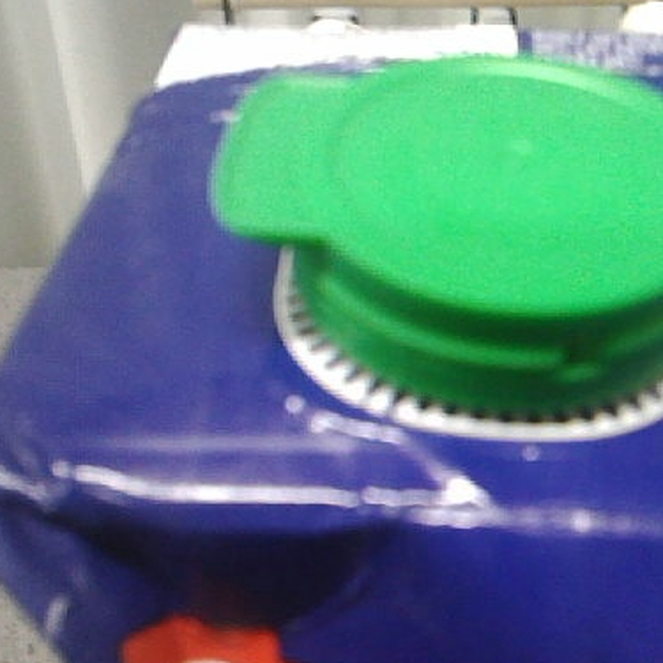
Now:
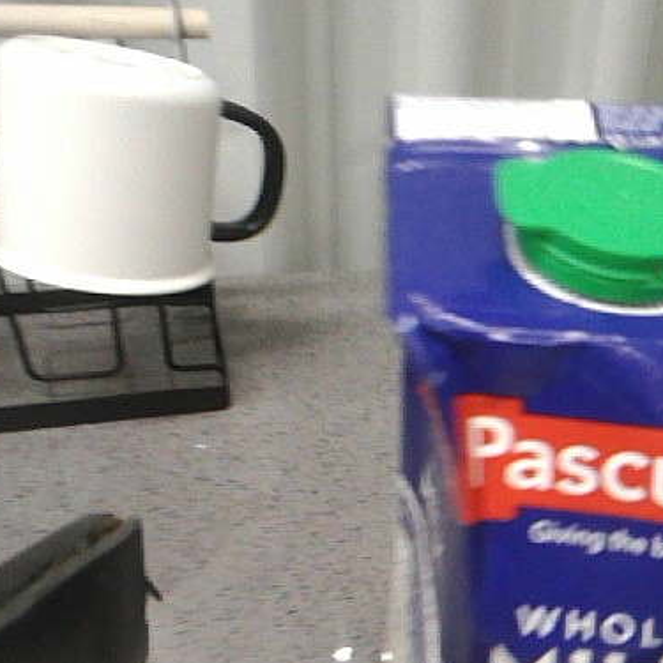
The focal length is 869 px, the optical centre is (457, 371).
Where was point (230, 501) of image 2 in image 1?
out of view
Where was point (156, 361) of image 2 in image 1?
hidden
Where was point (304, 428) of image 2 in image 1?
out of view
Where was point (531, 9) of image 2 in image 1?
out of view
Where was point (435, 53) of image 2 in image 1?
out of view
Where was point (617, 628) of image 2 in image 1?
out of view
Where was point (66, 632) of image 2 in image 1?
on the gripper
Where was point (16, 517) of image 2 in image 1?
hidden
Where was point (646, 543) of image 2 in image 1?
out of view
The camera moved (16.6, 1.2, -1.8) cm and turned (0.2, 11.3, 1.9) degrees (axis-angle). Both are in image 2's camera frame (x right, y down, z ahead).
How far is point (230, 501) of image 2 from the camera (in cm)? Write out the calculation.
Match in image 1: out of view, so can't triangulate
Estimated depth ≈ 36.9 cm
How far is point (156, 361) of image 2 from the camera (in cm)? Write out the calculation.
Match in image 1: hidden, so can't triangulate
Estimated depth ≈ 44.3 cm
